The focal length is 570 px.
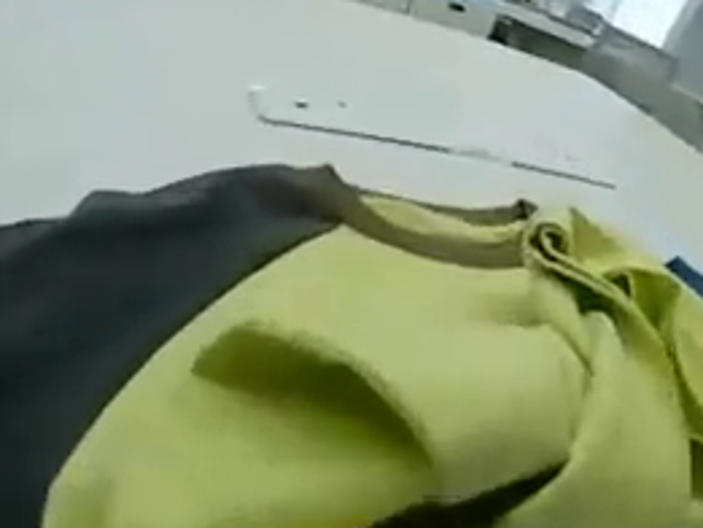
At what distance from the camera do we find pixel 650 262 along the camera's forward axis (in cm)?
19.6

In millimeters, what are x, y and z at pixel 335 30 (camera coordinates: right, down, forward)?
(-32, -261, 610)

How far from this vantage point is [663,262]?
0.332m

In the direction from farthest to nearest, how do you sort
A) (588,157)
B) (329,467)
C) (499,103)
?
1. (499,103)
2. (588,157)
3. (329,467)

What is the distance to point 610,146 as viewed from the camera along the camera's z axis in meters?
0.559

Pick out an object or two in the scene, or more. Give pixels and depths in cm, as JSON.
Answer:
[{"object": "yellow-green garment", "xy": [424, 424], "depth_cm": 9.9}, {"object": "thin pale strip", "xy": [424, 144], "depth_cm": 37.2}]

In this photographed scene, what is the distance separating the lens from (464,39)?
873 mm

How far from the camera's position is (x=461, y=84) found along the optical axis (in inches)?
22.05

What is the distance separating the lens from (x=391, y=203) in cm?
26.5

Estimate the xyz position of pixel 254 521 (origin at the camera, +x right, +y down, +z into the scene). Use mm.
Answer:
(-20, 45, 96)

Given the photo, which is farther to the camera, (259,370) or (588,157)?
(588,157)

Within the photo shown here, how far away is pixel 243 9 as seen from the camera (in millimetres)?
592

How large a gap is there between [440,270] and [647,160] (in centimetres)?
47.3

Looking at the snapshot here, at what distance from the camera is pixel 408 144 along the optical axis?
364 millimetres

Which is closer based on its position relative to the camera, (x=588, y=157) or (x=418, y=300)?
(x=418, y=300)

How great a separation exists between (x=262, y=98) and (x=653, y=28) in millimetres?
5541

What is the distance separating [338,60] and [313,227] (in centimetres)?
31.1

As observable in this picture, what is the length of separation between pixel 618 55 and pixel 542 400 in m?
2.721
